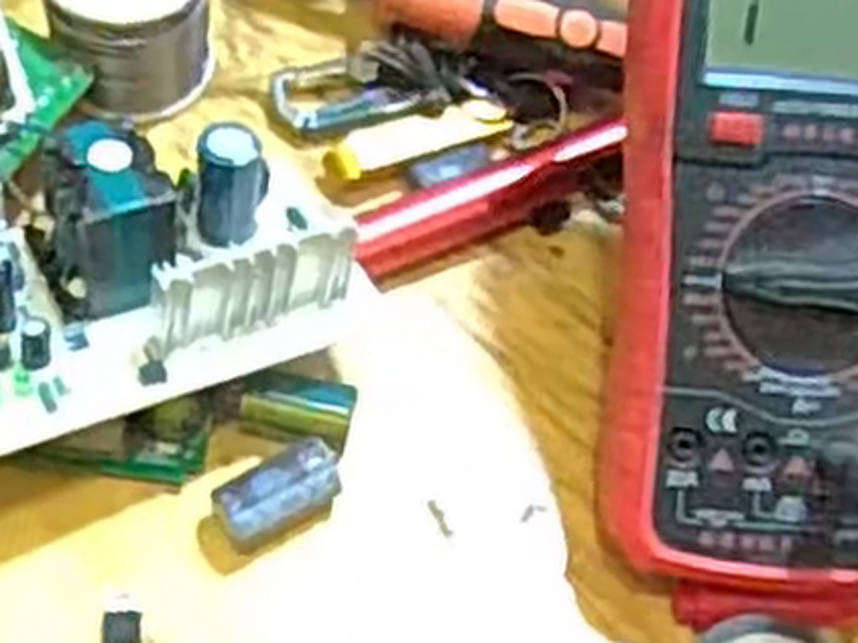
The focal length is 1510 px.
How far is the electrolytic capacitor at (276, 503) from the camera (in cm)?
40.7
